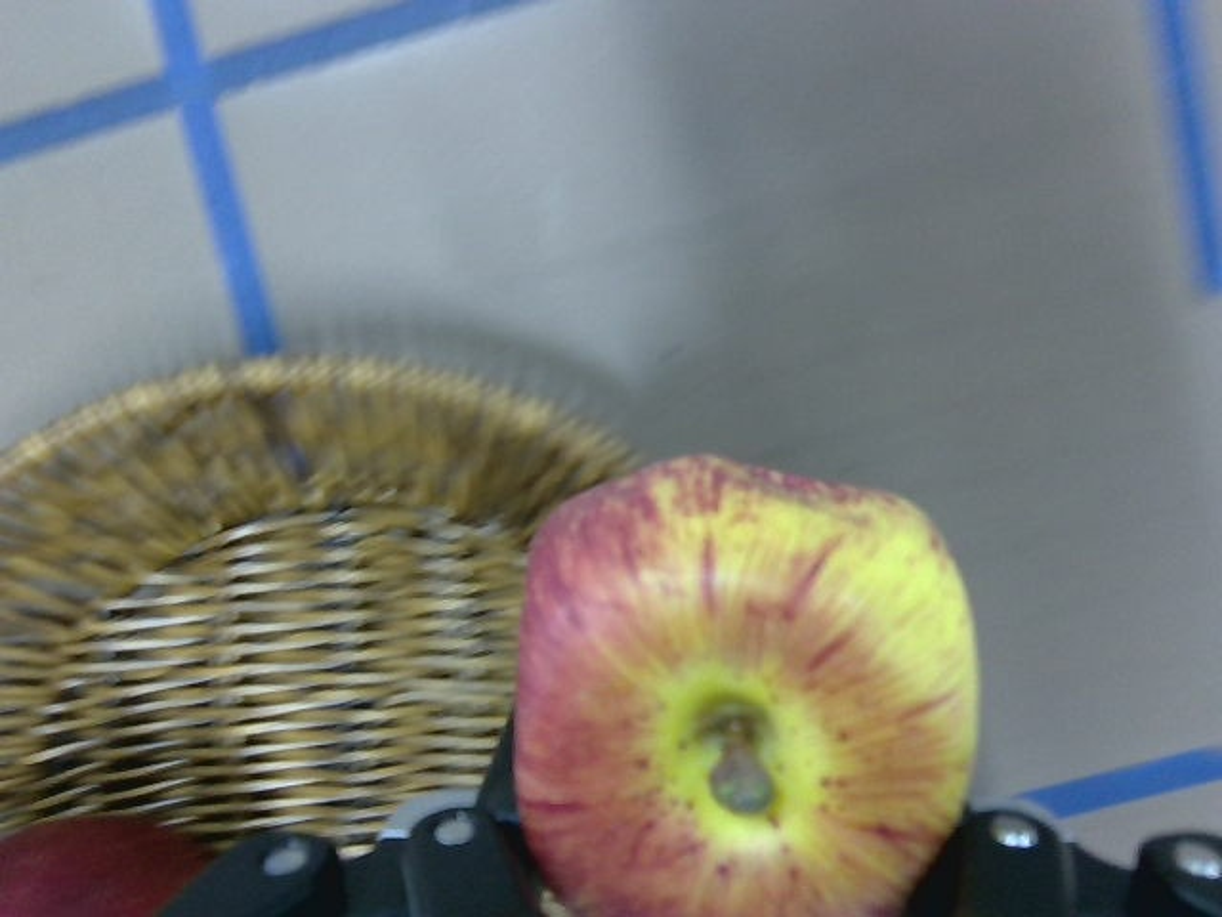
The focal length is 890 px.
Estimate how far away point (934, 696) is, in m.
0.106
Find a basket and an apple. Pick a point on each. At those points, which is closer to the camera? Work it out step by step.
Basket: pixel (260, 558), depth ~ 24.5 cm
Apple: pixel (745, 715), depth ~ 10.6 cm
Comparison: 10.6 < 24.5
Closer to the camera: apple
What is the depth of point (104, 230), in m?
0.242
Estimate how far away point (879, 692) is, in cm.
10.4
